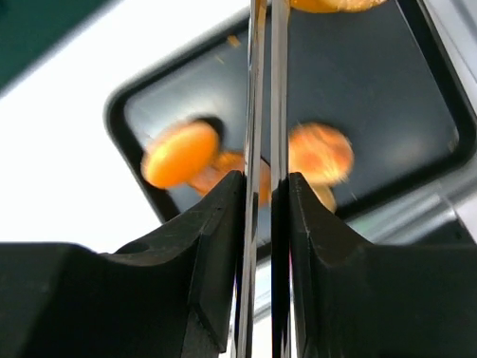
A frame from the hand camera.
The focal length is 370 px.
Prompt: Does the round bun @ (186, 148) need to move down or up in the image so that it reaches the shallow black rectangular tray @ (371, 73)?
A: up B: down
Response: A

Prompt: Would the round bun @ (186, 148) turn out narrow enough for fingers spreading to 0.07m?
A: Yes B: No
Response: A

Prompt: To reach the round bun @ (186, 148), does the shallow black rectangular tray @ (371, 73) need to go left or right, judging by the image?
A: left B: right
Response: A

